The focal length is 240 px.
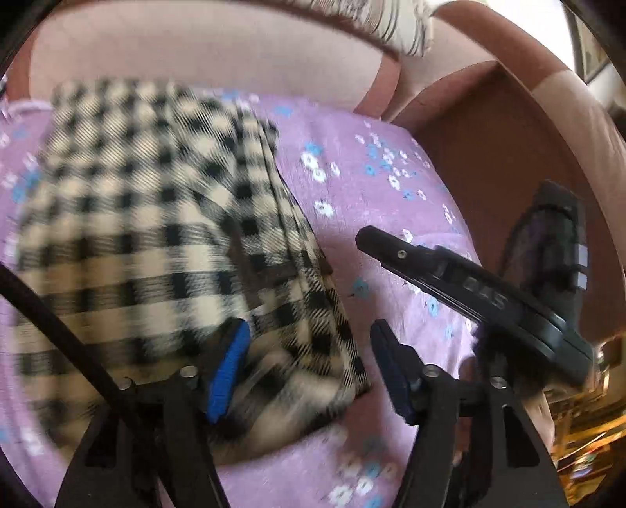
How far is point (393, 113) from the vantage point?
19.27 inches

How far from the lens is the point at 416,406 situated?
63mm

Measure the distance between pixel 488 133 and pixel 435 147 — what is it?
15.8 cm

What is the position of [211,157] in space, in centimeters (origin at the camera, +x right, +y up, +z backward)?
(-6.6, 6.9, -14.0)

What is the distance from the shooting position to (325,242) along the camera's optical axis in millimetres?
241

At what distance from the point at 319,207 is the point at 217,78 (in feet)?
0.875

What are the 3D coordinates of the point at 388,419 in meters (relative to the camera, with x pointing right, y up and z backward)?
(0.077, -0.159, -0.195)

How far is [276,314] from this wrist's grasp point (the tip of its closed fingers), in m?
0.030

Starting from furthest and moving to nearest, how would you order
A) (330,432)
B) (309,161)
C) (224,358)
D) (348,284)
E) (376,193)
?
(376,193), (309,161), (348,284), (330,432), (224,358)

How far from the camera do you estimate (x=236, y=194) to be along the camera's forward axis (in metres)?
0.158

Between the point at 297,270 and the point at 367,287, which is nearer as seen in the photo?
the point at 297,270

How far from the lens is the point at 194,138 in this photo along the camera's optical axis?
131 millimetres

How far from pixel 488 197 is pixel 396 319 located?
16.84 inches

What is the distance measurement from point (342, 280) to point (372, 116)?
0.432 metres

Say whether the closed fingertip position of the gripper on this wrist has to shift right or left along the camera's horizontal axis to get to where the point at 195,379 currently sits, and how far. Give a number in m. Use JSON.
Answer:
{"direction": "left", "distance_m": 0.041}

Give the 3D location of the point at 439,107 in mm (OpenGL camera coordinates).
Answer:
(337, 402, -469)

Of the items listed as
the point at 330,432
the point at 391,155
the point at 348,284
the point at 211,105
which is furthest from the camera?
the point at 391,155

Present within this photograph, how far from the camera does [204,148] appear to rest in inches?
5.36

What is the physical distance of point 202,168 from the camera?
0.443 feet

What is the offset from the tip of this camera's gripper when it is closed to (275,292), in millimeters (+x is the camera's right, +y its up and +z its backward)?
(-23, 14, -26)

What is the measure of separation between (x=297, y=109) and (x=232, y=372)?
372mm

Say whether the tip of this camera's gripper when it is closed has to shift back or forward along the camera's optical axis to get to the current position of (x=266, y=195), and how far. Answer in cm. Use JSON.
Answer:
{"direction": "forward", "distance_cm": 4.4}

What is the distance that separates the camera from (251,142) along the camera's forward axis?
0.571 feet

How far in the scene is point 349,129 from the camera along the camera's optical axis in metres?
0.365

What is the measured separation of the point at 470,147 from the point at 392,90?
0.238 m

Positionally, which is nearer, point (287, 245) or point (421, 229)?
point (287, 245)

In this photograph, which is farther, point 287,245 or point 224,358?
point 287,245
